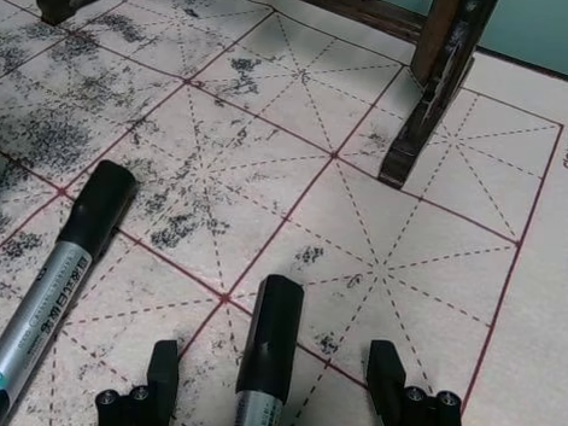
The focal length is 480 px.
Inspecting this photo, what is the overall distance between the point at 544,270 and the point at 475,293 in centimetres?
3.6

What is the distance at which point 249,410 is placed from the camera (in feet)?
0.53

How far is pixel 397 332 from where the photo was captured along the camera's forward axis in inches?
7.77

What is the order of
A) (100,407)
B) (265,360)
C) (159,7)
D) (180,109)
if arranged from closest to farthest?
(100,407), (265,360), (180,109), (159,7)

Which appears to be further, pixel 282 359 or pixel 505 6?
pixel 505 6

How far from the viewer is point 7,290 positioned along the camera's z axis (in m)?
0.19

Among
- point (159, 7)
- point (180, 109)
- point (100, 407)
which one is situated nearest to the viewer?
point (100, 407)

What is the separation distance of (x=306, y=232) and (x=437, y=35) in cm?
10.7

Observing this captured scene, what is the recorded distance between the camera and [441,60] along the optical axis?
21.5cm

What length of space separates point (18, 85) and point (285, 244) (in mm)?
189

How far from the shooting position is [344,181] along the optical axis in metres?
0.24

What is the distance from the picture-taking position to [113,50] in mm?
295

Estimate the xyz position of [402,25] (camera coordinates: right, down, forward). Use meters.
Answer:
(0.057, -0.091, 0.233)

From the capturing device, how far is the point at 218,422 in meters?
0.17

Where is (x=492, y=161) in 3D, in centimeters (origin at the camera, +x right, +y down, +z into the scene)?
(11.1, -2.8, 26.0)

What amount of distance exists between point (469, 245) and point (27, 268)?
0.20 meters

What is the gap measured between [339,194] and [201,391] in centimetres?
11.3

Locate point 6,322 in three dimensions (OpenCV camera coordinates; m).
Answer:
(-0.112, 0.045, 0.185)

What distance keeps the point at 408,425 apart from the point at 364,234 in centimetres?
10.5

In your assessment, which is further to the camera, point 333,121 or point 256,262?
point 333,121

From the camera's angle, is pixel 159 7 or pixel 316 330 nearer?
pixel 316 330

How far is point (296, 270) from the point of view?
21.1 cm

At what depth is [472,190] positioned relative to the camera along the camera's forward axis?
0.809 ft
